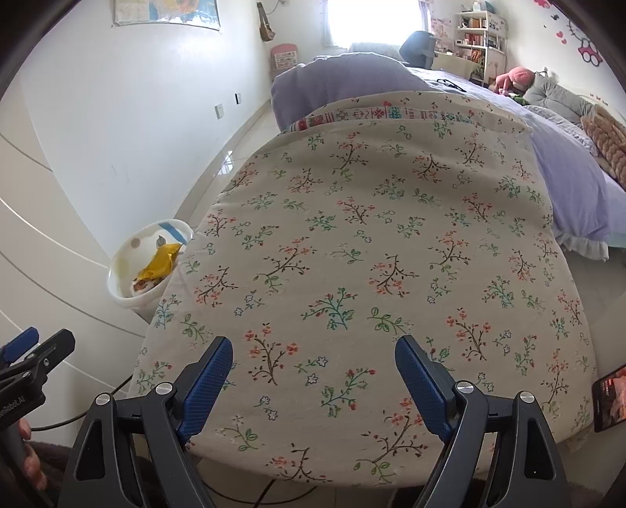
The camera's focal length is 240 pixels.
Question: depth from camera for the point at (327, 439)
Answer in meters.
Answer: 0.16

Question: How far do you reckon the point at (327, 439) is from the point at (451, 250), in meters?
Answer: 0.25

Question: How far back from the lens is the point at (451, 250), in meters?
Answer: 0.27

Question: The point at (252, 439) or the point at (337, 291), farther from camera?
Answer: point at (337, 291)

